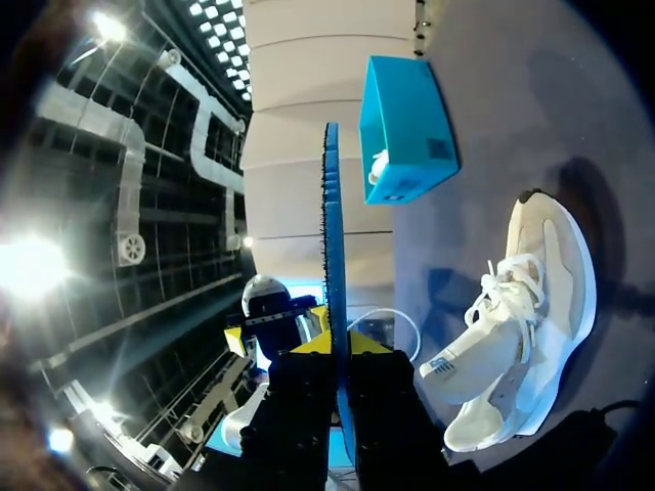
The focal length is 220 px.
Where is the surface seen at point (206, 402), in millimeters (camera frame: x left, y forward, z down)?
(4427, 4654, 4910)

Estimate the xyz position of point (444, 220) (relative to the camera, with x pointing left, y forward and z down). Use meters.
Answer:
(-0.223, 0.429, -0.068)

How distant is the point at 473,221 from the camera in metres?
0.32

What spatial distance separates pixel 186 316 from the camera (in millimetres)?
4758

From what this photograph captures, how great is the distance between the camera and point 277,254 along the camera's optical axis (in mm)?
2017

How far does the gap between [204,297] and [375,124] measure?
678.5 cm

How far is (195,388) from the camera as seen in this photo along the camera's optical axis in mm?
4518

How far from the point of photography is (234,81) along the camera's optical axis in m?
4.42

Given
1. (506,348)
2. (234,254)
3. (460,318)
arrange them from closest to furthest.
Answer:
(506,348)
(460,318)
(234,254)

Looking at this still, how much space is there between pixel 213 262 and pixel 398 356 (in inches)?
282.69

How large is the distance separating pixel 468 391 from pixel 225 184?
7635 millimetres

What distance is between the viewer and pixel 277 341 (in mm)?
293

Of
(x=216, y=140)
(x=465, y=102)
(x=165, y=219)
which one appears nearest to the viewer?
(x=465, y=102)

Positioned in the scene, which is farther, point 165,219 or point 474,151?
point 165,219

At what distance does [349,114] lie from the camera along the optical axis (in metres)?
1.80

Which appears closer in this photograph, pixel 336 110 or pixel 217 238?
pixel 336 110

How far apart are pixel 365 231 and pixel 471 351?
5.965 ft

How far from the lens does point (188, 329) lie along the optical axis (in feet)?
15.53

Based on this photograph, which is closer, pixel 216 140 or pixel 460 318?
pixel 460 318

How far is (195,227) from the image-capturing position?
5174 mm

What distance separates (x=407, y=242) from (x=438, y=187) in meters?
0.30

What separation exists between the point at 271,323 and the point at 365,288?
1.85 metres

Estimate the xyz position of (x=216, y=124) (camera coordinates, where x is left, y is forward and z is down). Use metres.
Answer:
(4.042, 5.157, -4.099)
